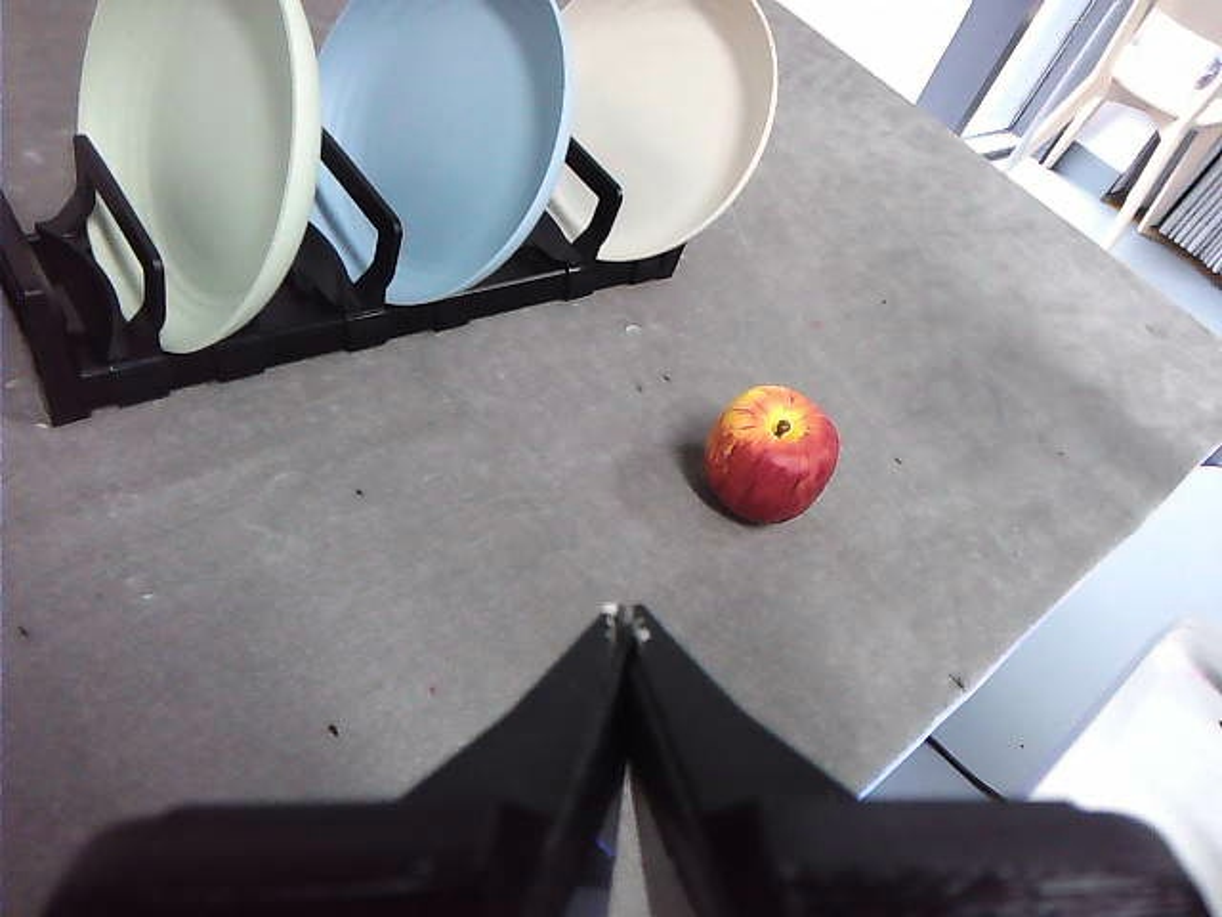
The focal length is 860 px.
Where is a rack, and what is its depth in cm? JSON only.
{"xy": [115, 352], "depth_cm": 41.1}
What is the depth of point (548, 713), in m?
0.096
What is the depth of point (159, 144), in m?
0.446
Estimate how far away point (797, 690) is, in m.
0.437
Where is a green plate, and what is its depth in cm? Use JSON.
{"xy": [201, 157], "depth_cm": 42.8}
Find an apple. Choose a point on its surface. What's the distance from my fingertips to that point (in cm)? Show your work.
Where the fingertips would meet: at (624, 635), depth: about 13.3 cm
Apple: at (774, 453), depth: about 45.8 cm
Ahead = object depth - fingertip depth = 45.8 - 13.3 = 32.5 cm
Right of the fingertips: about 7.9 cm
Down from the fingertips: about -3.0 cm
Total distance = sqrt(ahead^2 + right^2 + down^2) = sqrt(32.5^2 + 7.9^2 + (-3.0)^2) = 33.6 cm
